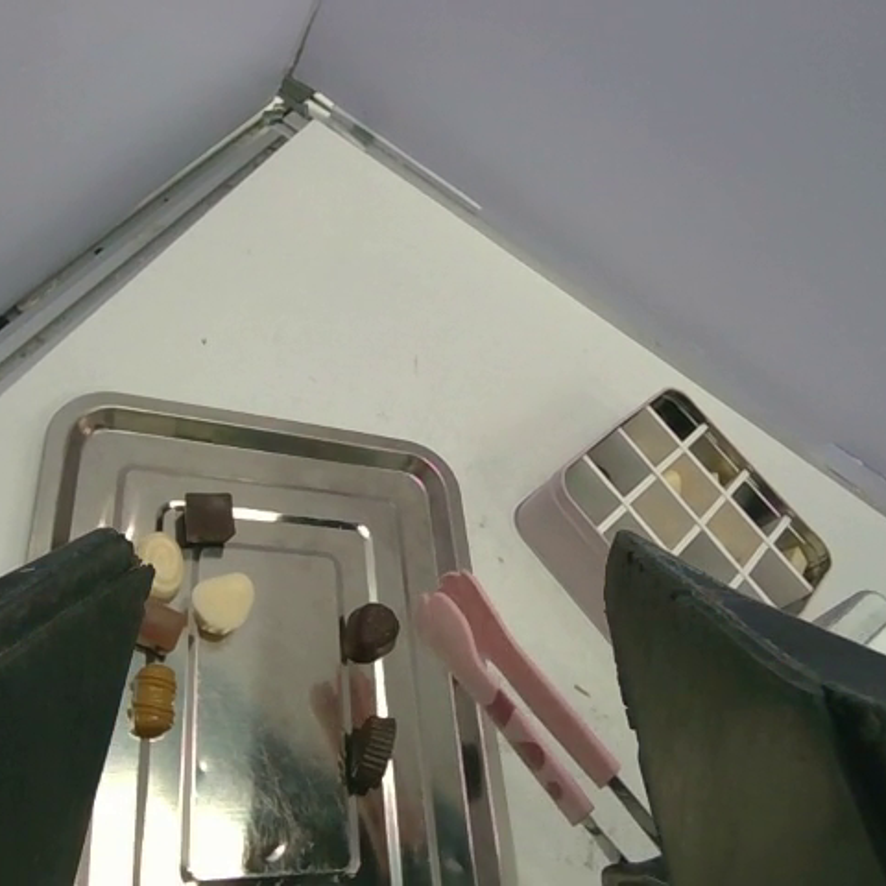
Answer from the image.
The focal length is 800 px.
Would the silver tray located at [226, 807] require a move to the left to line up with the stationary gripper?
A) Yes B) No
B
Looking through the camera, how would the chocolate located at [371, 628] have to move, left/right, up/down and forward/back, to end up at the silver tray located at [226, 807]?
A) right by 0.069 m, up by 0.073 m, back by 0.066 m B) left by 0.069 m, down by 0.073 m, back by 0.066 m C) left by 0.069 m, up by 0.073 m, back by 0.066 m D) right by 0.069 m, down by 0.073 m, back by 0.066 m
B
